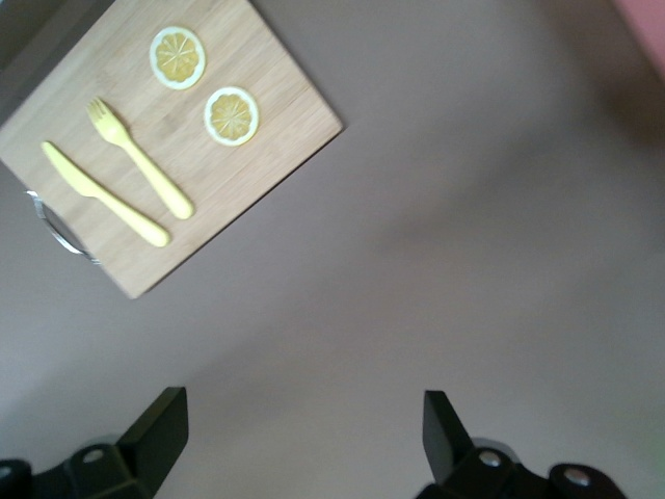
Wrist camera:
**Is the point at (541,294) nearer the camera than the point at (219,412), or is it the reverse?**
The point at (541,294) sits closer.

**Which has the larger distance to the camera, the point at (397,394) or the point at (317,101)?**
The point at (397,394).

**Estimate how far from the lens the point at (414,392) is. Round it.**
Close to 52 centimeters.

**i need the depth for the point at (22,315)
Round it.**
The point at (22,315) sits about 53 centimeters away.

